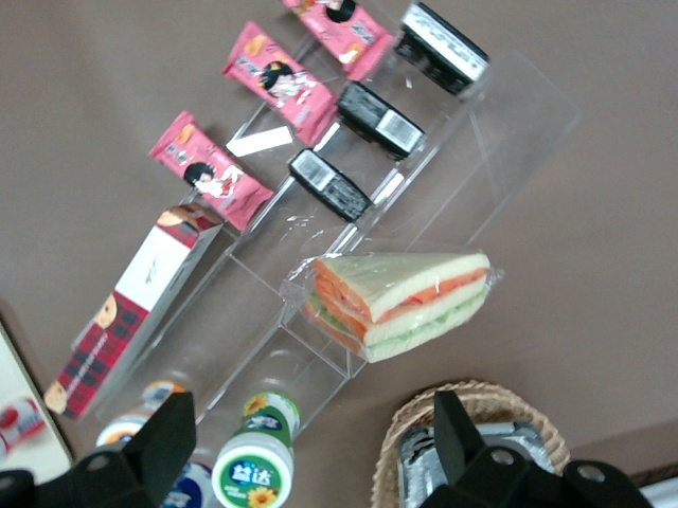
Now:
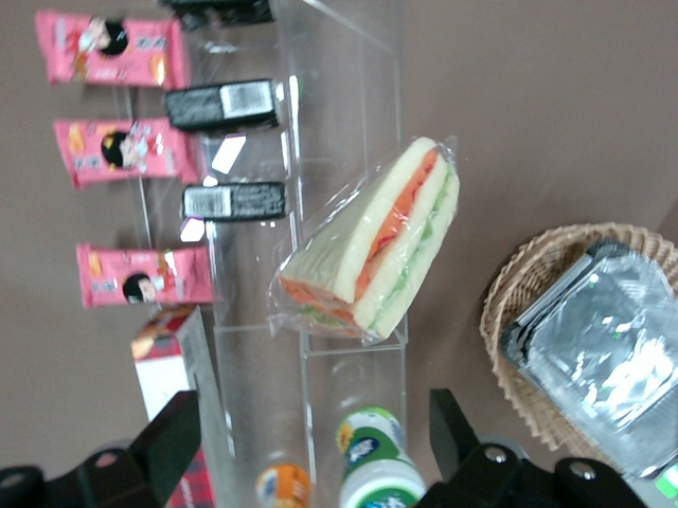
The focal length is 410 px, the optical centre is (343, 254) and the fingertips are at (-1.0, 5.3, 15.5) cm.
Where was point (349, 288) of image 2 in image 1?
[379, 312]
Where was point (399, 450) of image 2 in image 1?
[291, 444]
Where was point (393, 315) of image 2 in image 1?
[386, 352]
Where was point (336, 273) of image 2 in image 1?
[379, 296]
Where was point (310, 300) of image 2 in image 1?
[329, 294]
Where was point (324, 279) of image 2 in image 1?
[364, 292]
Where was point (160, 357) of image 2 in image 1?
[175, 237]
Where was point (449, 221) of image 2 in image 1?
[459, 323]
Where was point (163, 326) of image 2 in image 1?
[194, 218]
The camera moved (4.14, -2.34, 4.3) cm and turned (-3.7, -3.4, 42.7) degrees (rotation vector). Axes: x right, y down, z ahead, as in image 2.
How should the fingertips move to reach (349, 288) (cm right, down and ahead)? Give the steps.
Match in image 1: (379, 312)
Lens distortion: small
With the camera's turn undone = (379, 312) rotated by (3.7, 3.4, -42.7) degrees = (422, 239)
Shift in x = 422 - 349 = 73 px
Pixels from centre = 422 - 343 = 79 px
Depth = (focal length * move right - pixels from centre * move ahead) / shift = (410 * 4.14 - 79 * 4.3) / 73 = (1697.4 - 339.7) / 73 = 1357.7 / 73 = 18.6 cm
Right of the camera = (x - centre x) * depth / focal length = (349 - 343) * 18.6 / 410 = 0.3 cm
Down from the camera = (y - centre y) * depth / focal length = (288 - 254) * 18.6 / 410 = 1.5 cm
From the fingertips = (right, down, depth) - fingertips = (0.3, 1.5, 18.6) - (-1.0, 5.3, 15.5) = (1.3, -3.8, 3.1) cm
Would closing now pinch that exact spot? no
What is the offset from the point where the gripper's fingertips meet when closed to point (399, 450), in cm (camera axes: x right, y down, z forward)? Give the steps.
Match in image 1: (291, 444)
Lens distortion: small
With the camera's turn undone = (291, 444) rotated by (3.7, 3.4, -42.7) degrees = (444, 392)
Shift in y = 392 - 450 = -58 px
Pixels from centre = 392 - 254 = 138 px
Depth = (focal length * move down - pixels from centre * move ahead) / shift = (410 * (-2.34) - 138 * 4.3) / (-58) = (-959.4 - 593.4) / (-58) = -1552.8 / (-58) = 26.8 cm
Right of the camera = (x - centre x) * depth / focal length = (399 - 343) * 26.8 / 410 = 3.7 cm
Down from the camera = (y - centre y) * depth / focal length = (450 - 254) * 26.8 / 410 = 12.8 cm
From the fingertips = (right, down, depth) - fingertips = (3.7, 12.8, 26.8) - (-1.0, 5.3, 15.5) = (4.7, 7.5, 11.3) cm
Would closing now pinch that exact spot? no
